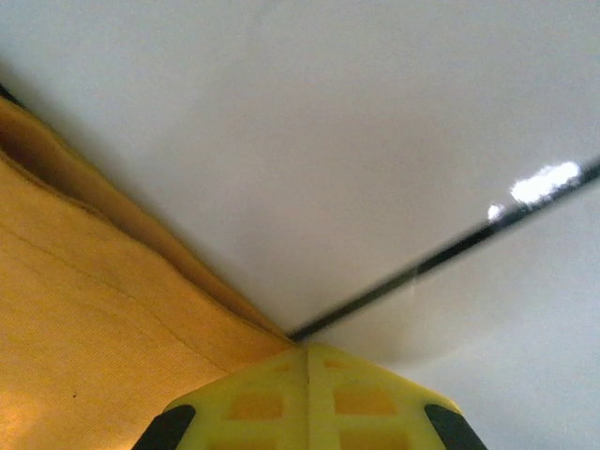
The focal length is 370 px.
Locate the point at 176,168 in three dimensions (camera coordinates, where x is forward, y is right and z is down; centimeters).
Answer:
(7.9, -2.6, -1.3)

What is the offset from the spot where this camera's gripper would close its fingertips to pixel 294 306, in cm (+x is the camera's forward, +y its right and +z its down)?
(-0.2, -0.3, -1.6)

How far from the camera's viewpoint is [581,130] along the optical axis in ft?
0.209

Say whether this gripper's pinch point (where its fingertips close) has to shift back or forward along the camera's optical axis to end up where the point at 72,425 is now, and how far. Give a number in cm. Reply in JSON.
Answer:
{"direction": "forward", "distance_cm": 2.0}

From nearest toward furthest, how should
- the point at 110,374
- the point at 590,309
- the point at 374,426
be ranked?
the point at 374,426 → the point at 590,309 → the point at 110,374

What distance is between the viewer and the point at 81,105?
7.6 centimetres

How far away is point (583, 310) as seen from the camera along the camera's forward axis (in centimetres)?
7.9

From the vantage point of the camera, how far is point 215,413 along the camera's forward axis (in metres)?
0.061

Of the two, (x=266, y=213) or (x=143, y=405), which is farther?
(x=143, y=405)

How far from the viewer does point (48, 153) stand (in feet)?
0.259

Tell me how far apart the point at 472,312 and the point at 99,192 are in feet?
0.289

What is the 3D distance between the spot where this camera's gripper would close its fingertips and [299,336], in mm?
8

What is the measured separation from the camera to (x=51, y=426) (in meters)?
0.114

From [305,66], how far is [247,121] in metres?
0.015

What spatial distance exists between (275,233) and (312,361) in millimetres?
29

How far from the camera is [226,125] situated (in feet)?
0.240

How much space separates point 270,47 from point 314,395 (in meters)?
0.063

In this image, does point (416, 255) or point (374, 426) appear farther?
point (416, 255)

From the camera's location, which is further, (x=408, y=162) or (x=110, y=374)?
(x=110, y=374)

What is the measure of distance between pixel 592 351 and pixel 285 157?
0.266 feet

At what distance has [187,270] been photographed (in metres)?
0.088

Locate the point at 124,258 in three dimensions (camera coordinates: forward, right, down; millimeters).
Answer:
(87, -41, 7)

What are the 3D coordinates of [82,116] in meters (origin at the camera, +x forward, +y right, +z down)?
(0.077, -0.046, -0.024)

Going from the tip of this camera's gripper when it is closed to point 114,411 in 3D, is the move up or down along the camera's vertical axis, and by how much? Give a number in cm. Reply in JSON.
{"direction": "down", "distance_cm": 1.9}

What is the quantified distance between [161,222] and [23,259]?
0.116ft

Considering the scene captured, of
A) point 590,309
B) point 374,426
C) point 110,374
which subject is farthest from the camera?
point 110,374

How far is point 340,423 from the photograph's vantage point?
58 mm
